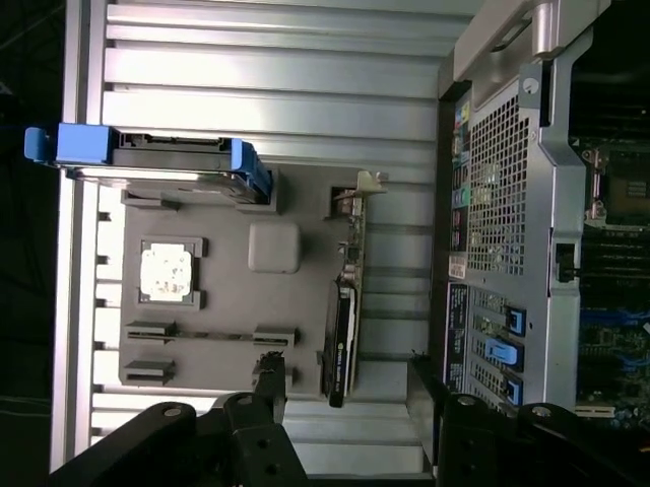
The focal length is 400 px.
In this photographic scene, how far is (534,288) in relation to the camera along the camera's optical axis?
21.5cm

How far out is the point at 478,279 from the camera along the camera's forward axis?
290mm

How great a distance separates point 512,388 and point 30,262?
1428mm

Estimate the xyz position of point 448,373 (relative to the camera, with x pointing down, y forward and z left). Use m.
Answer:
(0.111, 0.354, -0.111)

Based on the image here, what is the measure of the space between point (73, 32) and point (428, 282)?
1.310 ft

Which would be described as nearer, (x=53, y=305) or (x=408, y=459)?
(x=408, y=459)

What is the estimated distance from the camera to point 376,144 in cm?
37.0

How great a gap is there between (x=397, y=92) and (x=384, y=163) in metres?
0.067

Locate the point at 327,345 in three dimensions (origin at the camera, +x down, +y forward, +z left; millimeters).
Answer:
(77, 317, -3)

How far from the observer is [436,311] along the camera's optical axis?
1.166 feet

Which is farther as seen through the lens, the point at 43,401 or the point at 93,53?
the point at 43,401

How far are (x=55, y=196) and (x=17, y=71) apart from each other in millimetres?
404

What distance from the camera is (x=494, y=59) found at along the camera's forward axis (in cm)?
30.5

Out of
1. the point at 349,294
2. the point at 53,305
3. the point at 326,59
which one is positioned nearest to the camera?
the point at 349,294

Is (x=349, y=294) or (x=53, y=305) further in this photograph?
(x=53, y=305)

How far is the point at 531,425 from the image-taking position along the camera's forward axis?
0.093 metres

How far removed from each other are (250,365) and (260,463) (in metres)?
0.299

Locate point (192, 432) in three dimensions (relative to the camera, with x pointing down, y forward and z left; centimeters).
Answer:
(4.4, 9.4, 3.1)

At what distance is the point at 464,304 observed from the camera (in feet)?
1.162

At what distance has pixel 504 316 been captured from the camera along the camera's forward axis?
0.842 feet

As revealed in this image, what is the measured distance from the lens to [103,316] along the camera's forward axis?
1.209ft

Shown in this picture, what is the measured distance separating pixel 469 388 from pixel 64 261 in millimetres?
381

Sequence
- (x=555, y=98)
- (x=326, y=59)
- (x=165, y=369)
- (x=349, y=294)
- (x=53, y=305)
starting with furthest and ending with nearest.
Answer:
(x=53, y=305) > (x=326, y=59) > (x=165, y=369) > (x=349, y=294) > (x=555, y=98)
